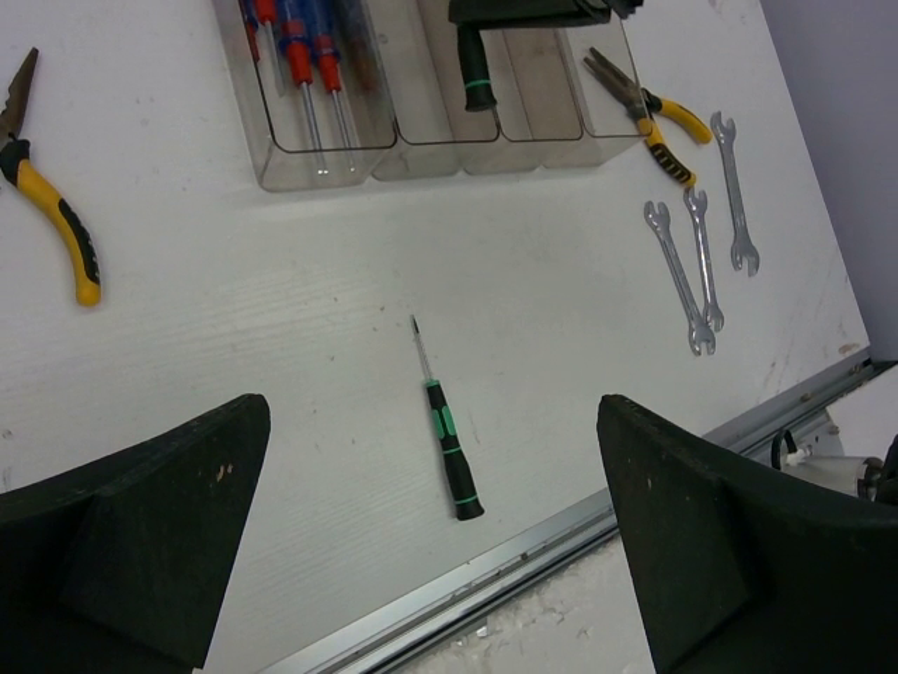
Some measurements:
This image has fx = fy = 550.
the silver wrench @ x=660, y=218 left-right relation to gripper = right
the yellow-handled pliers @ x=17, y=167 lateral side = left
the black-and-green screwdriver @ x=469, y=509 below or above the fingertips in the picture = below
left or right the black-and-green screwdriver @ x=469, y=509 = right
